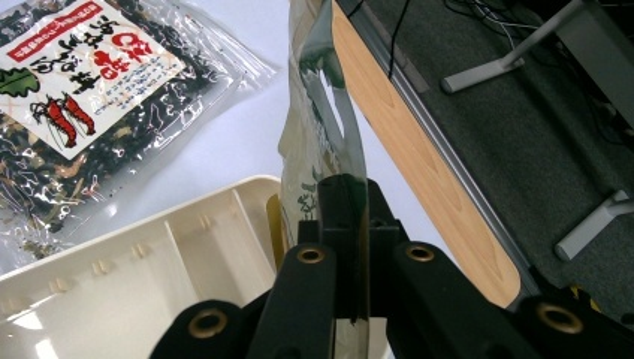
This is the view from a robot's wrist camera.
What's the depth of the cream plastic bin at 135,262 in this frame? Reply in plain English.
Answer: Along the camera's viewing axis, the cream plastic bin at 135,262 is 0.238 metres out.
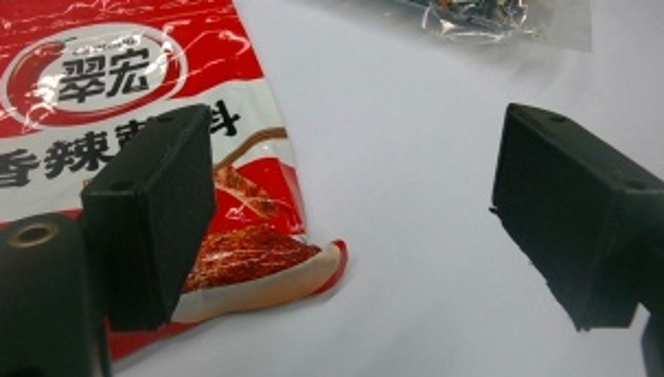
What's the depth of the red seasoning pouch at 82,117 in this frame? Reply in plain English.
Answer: Along the camera's viewing axis, the red seasoning pouch at 82,117 is 0.217 metres out.
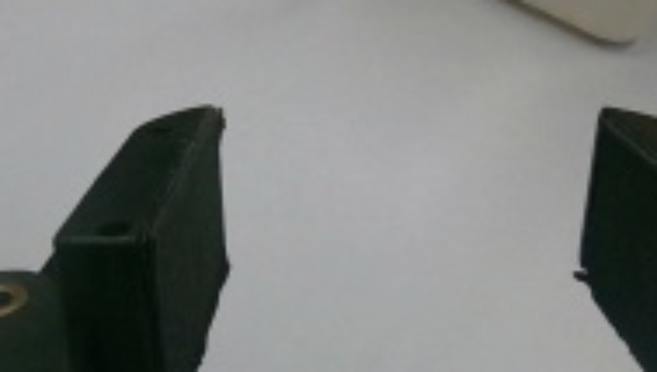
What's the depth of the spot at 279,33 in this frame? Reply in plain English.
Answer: Along the camera's viewing axis, the spot at 279,33 is 0.390 metres out.
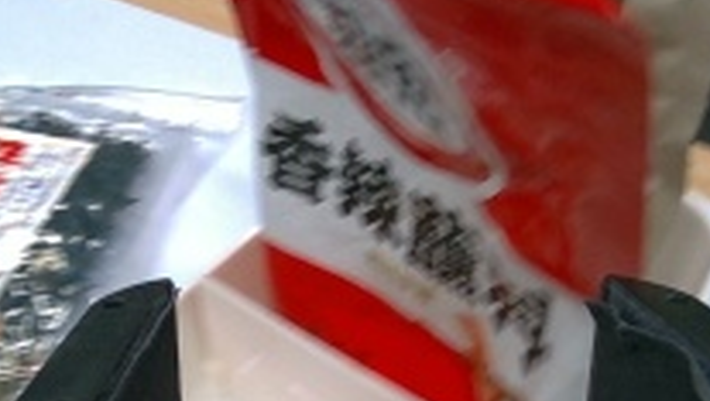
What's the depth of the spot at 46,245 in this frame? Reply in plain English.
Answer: Along the camera's viewing axis, the spot at 46,245 is 0.301 metres out.
